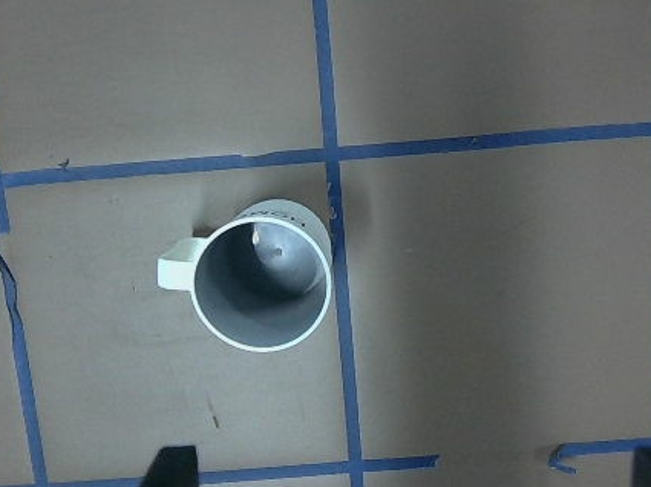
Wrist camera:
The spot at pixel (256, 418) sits 542 mm from the camera.
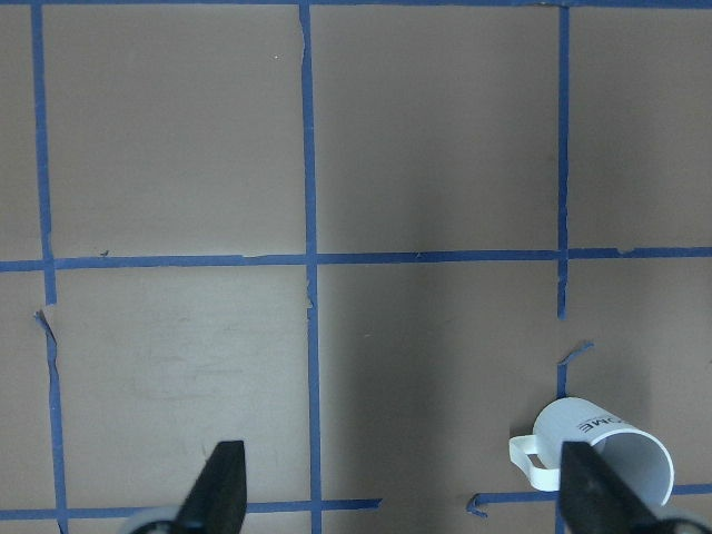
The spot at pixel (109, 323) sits 476 mm from the camera.
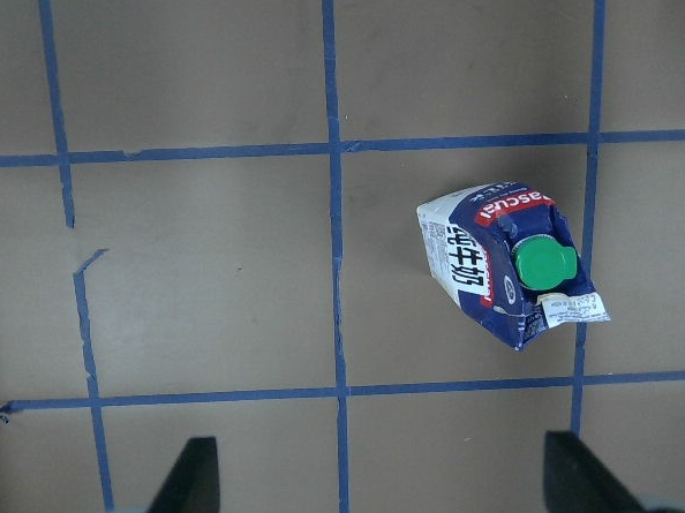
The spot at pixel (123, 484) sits 547 mm from the camera.
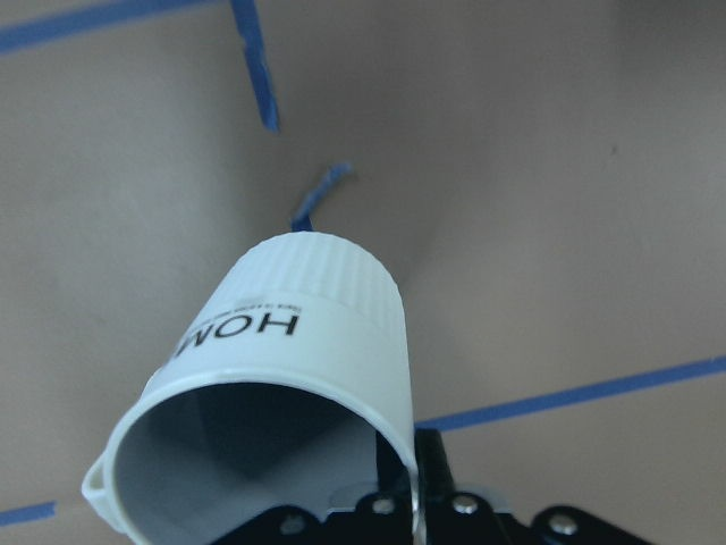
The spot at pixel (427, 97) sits 241 mm from the camera.
